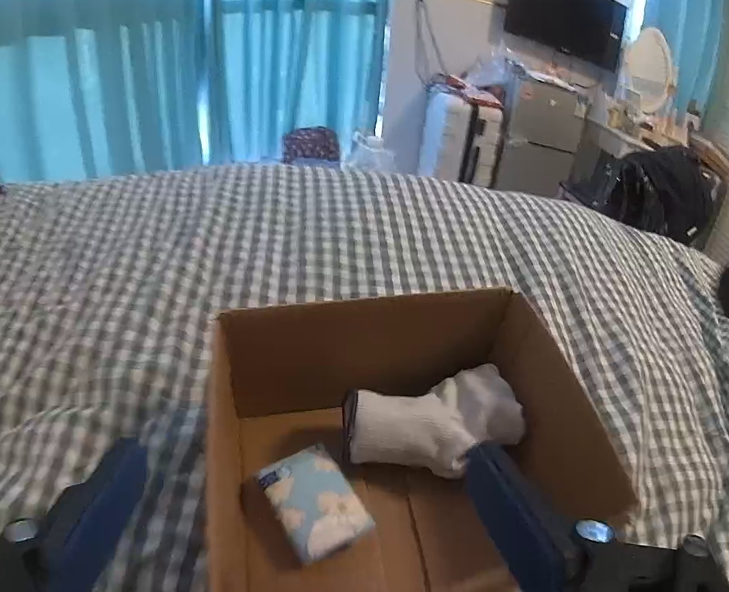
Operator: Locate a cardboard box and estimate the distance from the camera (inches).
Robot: <562, 364>, 9.6 inches
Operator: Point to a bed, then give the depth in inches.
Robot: <48, 296>, 13.8 inches
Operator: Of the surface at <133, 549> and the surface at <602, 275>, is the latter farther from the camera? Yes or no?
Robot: yes
